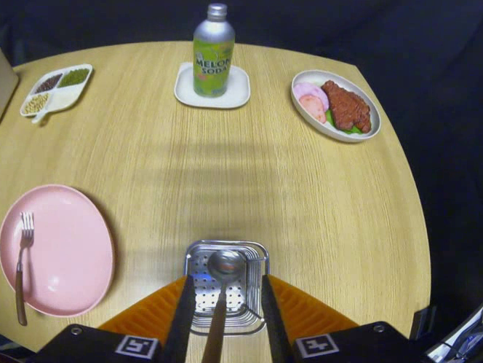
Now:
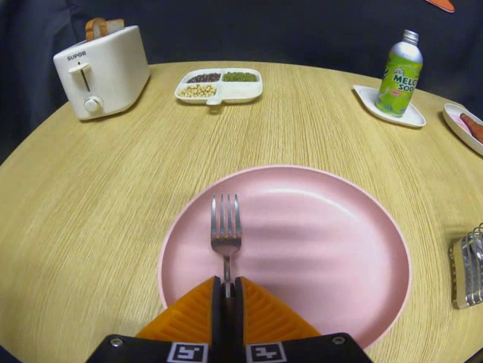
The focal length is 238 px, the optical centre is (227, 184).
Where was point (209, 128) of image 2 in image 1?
[36, 142]
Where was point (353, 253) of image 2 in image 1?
[89, 247]
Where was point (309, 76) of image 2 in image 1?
[147, 55]
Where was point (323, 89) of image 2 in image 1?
[148, 74]
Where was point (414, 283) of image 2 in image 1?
[142, 276]
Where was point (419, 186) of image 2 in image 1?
[184, 186]
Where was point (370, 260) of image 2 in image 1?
[100, 254]
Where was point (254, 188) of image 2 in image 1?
[40, 200]
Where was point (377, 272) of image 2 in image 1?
[103, 264]
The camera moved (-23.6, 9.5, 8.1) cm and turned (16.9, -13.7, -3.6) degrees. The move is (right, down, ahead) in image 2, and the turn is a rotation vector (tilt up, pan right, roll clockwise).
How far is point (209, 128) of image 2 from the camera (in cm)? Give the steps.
Match in image 1: (36, 142)
Lens distortion: too large to triangulate
Depth by eye: about 33.4 cm
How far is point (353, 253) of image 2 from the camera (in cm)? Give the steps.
Match in image 1: (89, 247)
Lens distortion: too large to triangulate
Depth by eye: about 18.3 cm
